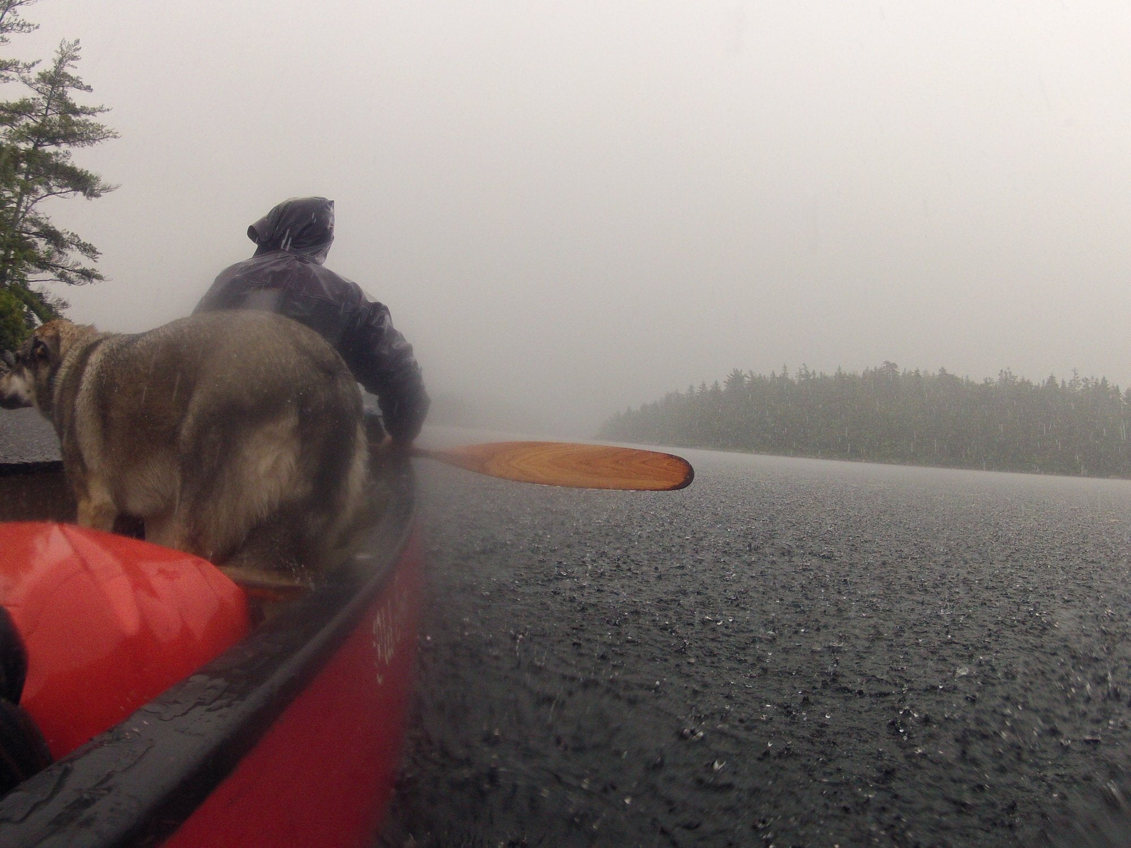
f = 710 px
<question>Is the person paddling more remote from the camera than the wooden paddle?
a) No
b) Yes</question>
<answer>a)</answer>
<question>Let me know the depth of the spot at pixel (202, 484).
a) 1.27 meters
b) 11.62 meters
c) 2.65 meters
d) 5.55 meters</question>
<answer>a)</answer>
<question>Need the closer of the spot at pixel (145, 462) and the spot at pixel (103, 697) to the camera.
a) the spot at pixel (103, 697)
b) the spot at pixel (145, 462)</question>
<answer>a)</answer>
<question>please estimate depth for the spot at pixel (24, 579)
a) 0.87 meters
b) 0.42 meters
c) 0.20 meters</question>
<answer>a)</answer>
